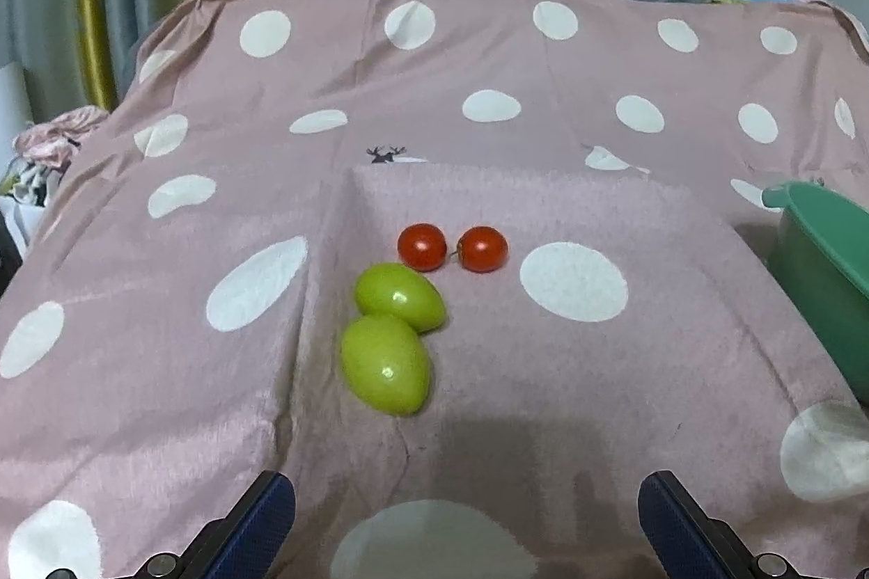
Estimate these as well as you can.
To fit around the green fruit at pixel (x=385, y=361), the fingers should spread 37 mm.
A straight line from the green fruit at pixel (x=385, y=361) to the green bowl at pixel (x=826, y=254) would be 247 mm long.
